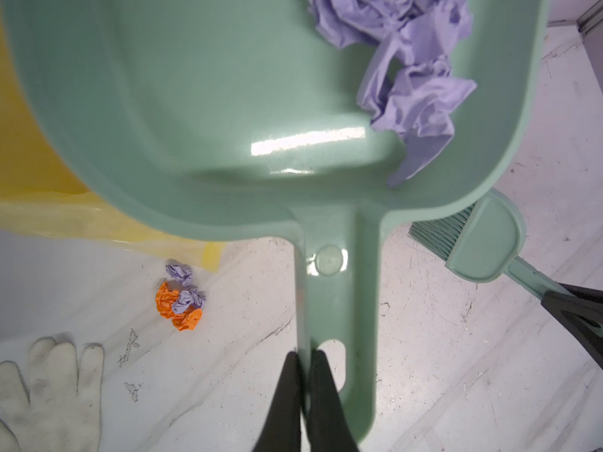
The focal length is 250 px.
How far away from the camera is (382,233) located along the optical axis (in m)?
0.08

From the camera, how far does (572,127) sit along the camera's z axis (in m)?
0.48

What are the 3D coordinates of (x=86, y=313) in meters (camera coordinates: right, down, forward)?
(-0.306, 0.116, 0.370)

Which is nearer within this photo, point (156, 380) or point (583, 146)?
point (156, 380)

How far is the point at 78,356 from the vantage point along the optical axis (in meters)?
0.36

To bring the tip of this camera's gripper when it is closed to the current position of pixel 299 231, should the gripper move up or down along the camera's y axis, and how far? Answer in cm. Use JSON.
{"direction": "up", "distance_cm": 4.8}

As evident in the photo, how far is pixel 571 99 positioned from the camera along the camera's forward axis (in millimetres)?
494

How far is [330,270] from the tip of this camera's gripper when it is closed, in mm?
39

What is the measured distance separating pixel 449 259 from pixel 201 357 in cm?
35.8

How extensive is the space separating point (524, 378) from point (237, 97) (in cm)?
55.6

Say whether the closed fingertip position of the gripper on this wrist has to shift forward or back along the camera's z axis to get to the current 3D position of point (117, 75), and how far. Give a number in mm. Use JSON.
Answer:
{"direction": "back", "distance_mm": 22}

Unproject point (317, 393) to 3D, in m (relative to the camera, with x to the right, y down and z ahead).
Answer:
(0.005, 0.045, 0.073)

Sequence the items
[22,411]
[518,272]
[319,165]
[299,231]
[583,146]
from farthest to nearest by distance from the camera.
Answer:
[583,146] > [22,411] > [518,272] > [319,165] > [299,231]

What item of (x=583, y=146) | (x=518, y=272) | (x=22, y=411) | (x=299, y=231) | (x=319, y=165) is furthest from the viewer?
(x=583, y=146)

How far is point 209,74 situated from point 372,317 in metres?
0.09

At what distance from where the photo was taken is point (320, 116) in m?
0.09

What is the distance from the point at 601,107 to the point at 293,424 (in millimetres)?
793

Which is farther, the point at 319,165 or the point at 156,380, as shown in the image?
the point at 156,380

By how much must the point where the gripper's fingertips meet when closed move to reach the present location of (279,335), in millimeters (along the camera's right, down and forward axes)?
(-33, 103, 288)

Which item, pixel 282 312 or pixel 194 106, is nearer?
pixel 194 106

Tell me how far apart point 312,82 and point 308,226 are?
49mm

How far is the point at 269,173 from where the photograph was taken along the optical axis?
94 millimetres

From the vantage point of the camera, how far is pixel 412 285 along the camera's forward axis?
40.9cm

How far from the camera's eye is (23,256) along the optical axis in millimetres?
377

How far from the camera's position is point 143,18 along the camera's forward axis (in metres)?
0.08

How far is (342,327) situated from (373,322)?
0.038 feet

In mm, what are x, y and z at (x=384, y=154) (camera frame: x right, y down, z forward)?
(34, -27, 102)
